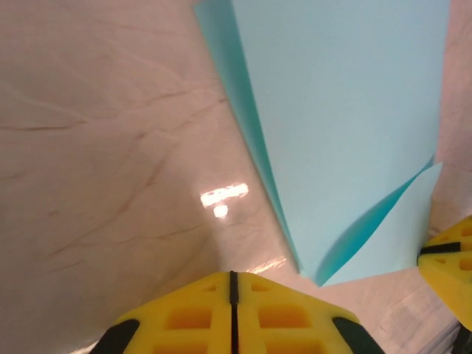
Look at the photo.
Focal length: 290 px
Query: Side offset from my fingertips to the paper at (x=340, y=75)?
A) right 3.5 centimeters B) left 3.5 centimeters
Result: A)
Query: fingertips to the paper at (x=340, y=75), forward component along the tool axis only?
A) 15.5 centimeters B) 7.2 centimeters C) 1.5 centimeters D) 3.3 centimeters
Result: D)
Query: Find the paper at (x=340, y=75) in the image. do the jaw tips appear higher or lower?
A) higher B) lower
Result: B)
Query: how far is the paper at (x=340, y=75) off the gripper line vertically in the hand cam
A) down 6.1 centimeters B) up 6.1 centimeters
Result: B)
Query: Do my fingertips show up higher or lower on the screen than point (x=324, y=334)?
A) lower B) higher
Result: B)
